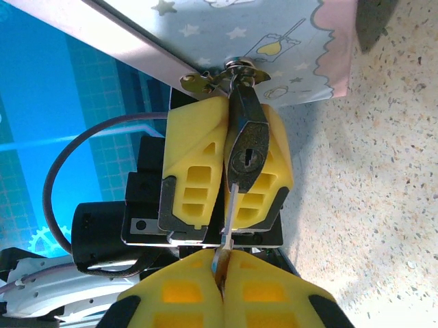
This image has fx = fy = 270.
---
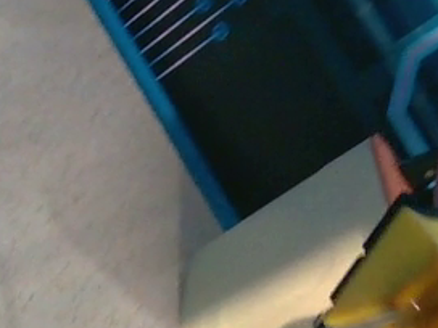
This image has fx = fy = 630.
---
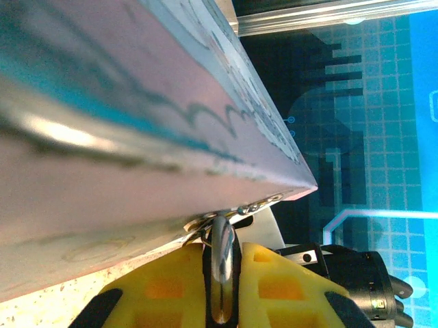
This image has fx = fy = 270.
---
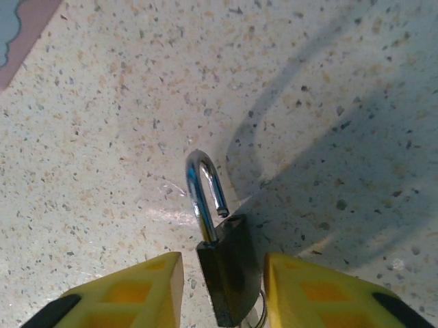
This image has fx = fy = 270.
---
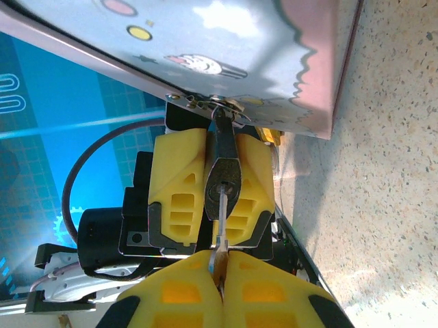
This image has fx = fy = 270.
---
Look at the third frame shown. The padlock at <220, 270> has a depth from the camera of 6.4 centimeters.
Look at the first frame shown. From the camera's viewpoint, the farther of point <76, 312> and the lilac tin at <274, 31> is point <76, 312>.
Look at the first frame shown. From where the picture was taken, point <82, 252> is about 20.8 centimeters away.
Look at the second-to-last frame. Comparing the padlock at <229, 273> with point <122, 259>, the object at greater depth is point <122, 259>.
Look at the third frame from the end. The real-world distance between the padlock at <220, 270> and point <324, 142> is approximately 64.4 centimeters.
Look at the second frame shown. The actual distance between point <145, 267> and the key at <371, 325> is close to 40.6 centimeters.
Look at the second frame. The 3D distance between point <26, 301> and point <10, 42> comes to 24.1 centimeters.
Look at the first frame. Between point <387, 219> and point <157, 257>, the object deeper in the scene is point <157, 257>.
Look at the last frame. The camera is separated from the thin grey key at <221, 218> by 10.0 centimeters.
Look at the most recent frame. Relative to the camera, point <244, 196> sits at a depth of 11.7 centimeters.
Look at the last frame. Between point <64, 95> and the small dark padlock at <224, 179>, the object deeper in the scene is point <64, 95>.
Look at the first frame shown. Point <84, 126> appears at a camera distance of 71.0 centimeters.
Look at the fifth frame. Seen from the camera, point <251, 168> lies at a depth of 11.4 centimeters.
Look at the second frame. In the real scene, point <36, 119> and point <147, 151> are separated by 14.2 centimeters, point to point.
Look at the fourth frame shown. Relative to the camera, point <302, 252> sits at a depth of 10.5 centimeters.
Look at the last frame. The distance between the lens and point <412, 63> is 14.6 centimeters.
